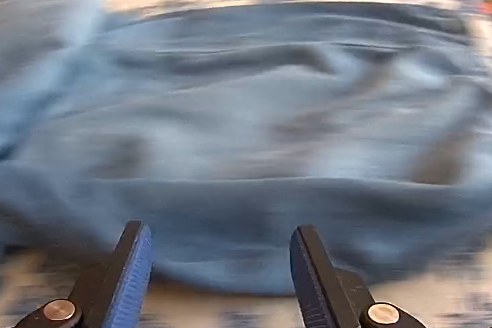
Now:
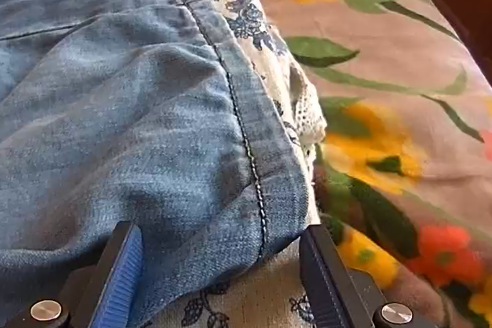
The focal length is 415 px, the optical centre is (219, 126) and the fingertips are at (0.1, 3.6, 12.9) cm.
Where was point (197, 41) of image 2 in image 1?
out of view
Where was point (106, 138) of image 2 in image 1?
[452, 130]
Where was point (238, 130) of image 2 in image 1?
out of view
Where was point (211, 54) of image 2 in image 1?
out of view
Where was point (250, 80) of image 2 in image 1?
out of view
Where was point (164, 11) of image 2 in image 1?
[463, 53]
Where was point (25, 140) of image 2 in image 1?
[393, 120]
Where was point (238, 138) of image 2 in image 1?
out of view
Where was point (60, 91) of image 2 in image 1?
[408, 92]
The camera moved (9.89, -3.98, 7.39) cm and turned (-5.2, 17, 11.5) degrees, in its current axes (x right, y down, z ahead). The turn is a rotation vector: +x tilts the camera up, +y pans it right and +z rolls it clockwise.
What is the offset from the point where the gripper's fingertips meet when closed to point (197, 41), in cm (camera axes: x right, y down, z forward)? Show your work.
Match in image 1: out of view, so can't triangulate
Depth by eye ≈ 18.2 cm
Right of the camera = (x - centre x) · depth / focal length = (197 - 219) · 18.2 / 415 = -1.0 cm
Down from the camera = (y - centre y) · depth / focal length = (41 - 126) · 18.2 / 415 = -3.7 cm
From the fingertips = (right, down, depth) - fingertips = (-1.0, -3.7, 18.2) - (0.1, 3.6, 12.9) = (-1.1, -7.3, 5.3) cm
Would the fingertips close on that exact spot? no
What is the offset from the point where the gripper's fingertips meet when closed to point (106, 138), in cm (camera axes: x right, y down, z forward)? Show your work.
Match in image 1: (452, 130)
Lens distortion: too large to triangulate
Depth by eye ≈ 14.4 cm
Right of the camera = (x - centre x) · depth / focal length = (106 - 219) · 14.4 / 415 = -3.9 cm
Down from the camera = (y - centre y) · depth / focal length = (138 - 126) · 14.4 / 415 = 0.4 cm
From the fingertips = (right, down, depth) - fingertips = (-3.9, 0.4, 14.4) - (0.1, 3.6, 12.9) = (-4.0, -3.2, 1.5) cm
Would the fingertips close on that exact spot? no
